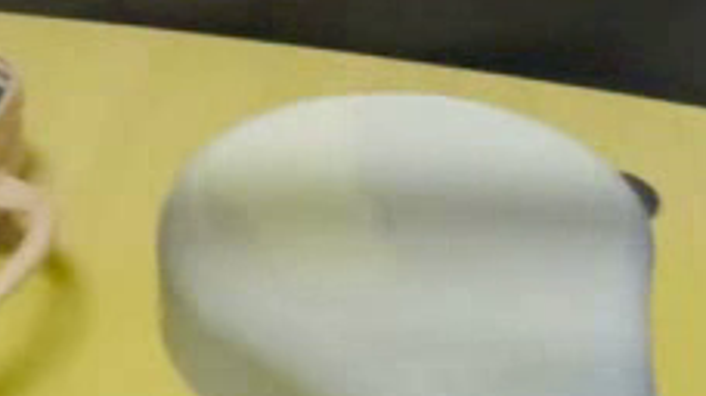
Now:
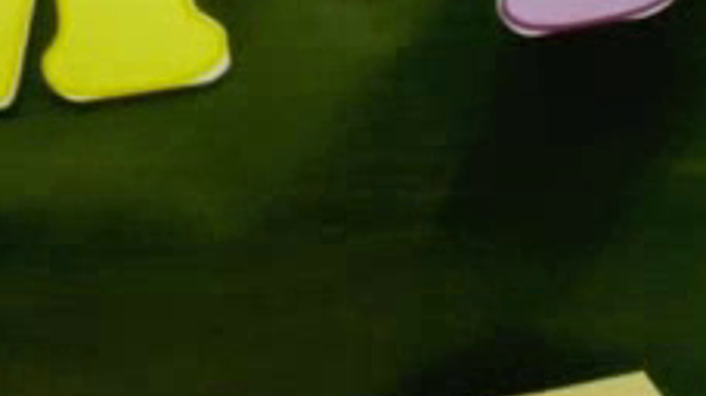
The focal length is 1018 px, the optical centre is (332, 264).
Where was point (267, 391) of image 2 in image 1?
out of view
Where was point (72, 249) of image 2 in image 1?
out of view
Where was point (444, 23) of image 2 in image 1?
out of view
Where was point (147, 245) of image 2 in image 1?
out of view
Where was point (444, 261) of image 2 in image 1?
out of view
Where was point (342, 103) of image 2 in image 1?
out of view
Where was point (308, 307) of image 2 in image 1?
out of view
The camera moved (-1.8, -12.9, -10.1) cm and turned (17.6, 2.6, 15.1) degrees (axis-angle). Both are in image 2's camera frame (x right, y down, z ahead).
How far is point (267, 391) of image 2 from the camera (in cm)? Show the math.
Match in image 1: out of view, so can't triangulate
Depth ≈ 93.5 cm
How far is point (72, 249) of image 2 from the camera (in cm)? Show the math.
Match in image 1: out of view, so can't triangulate
Depth ≈ 86.6 cm
